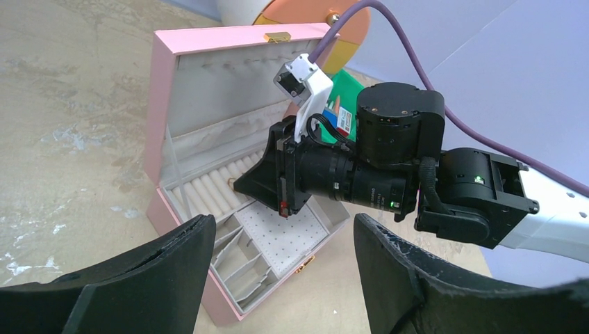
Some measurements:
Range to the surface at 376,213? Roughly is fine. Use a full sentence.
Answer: The camera sees the surface at 376,213 at a depth of 625 mm.
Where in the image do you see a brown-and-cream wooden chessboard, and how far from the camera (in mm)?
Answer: I don't see the brown-and-cream wooden chessboard anywhere in the frame.
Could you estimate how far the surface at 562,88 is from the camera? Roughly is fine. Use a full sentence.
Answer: The camera sees the surface at 562,88 at a depth of 692 mm.
